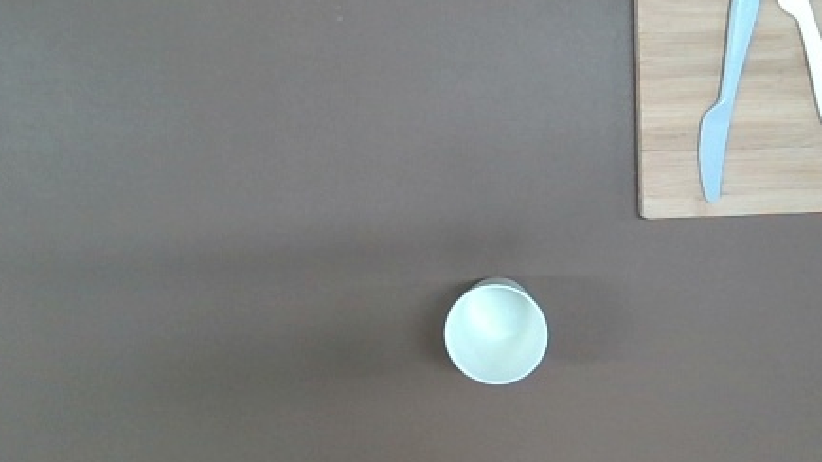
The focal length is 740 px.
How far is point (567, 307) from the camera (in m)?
0.626
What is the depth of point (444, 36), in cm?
59.3
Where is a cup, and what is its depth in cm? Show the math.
Location: (493, 322)
Endpoints: (460, 369), (531, 298)
Size in pixels = √((531 - 460)² + (369 - 298)²) = 100 px
Real size ≈ 8.0 cm
Distance = focal length × real size / size in pixels = 740 × 8.0 / 100 = 59.2 cm
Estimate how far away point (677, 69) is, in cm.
58.9
